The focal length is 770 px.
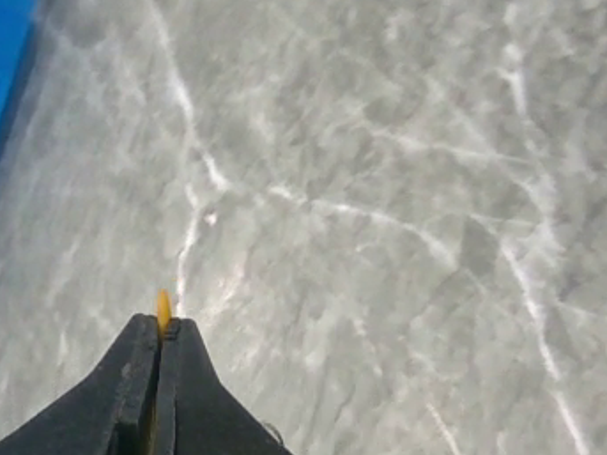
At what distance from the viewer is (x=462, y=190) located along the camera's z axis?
1.013 feet

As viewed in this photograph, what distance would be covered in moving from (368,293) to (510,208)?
6.4 centimetres

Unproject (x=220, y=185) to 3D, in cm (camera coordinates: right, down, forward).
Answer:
(-3.9, -1.9, 34.7)

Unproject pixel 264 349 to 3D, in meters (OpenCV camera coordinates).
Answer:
(-0.018, 0.054, 0.339)

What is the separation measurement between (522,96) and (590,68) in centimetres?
2.4

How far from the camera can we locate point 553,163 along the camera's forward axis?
29.7 centimetres

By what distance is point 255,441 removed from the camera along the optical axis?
0.085 m

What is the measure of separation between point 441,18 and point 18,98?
21.9 cm

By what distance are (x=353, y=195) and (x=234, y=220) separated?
0.056 m

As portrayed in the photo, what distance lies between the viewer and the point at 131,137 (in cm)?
36.5

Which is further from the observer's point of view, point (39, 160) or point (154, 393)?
point (39, 160)

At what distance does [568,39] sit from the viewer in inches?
11.63

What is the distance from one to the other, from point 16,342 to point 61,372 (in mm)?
33

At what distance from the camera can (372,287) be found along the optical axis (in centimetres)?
32.2

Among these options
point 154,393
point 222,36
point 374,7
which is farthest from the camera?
point 222,36

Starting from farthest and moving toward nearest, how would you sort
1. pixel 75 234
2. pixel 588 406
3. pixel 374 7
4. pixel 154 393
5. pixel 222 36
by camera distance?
pixel 75 234, pixel 222 36, pixel 374 7, pixel 588 406, pixel 154 393

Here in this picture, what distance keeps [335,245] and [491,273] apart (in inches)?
2.47

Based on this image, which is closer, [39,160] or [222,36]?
[222,36]

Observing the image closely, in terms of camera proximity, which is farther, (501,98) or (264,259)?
(264,259)

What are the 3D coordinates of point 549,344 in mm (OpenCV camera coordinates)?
(89, 43, 298)

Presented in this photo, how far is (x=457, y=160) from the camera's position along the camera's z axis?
309mm

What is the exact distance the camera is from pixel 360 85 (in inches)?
12.74

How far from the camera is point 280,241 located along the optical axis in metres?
0.337
